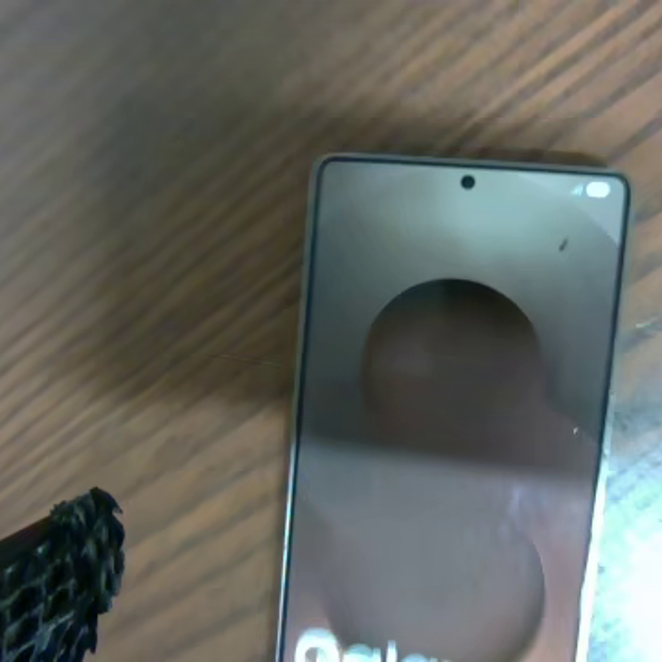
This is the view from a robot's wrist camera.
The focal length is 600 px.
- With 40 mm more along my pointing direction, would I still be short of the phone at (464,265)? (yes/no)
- Yes
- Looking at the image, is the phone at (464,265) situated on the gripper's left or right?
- Right
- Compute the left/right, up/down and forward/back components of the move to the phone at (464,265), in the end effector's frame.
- 15 mm right, 22 mm up, 68 mm forward
